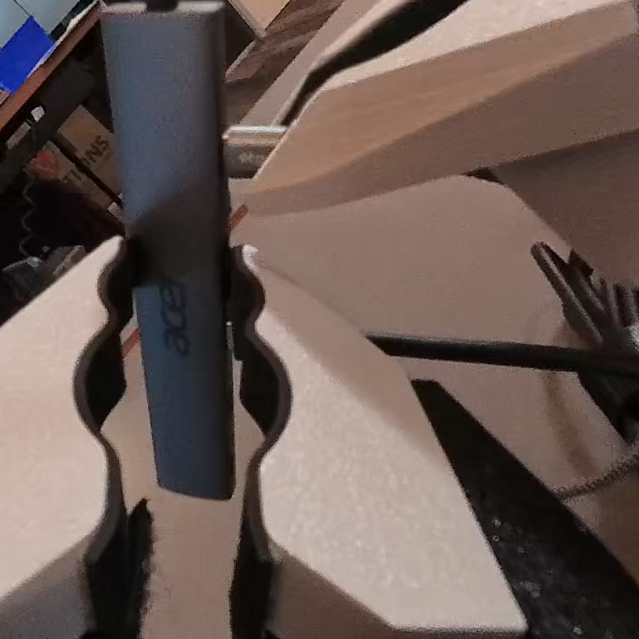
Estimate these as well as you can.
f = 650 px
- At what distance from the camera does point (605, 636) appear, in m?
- 0.071 m.
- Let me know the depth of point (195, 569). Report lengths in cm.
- 27.6 cm.
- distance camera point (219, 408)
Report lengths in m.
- 0.145 m.
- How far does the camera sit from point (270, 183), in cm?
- 11.2 cm.
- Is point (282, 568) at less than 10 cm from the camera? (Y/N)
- Y.
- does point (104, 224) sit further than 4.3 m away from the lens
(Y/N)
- N.
